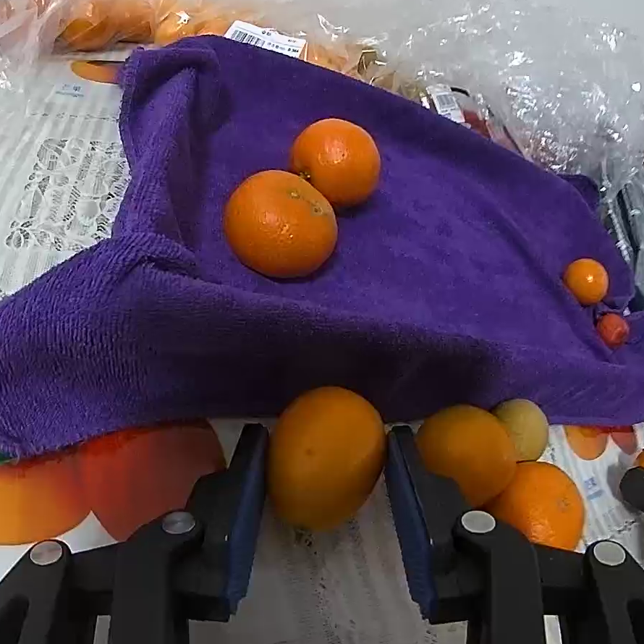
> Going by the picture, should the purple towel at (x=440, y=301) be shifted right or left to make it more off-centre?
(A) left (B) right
B
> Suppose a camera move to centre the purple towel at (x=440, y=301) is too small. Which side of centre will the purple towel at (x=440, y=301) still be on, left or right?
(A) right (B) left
A
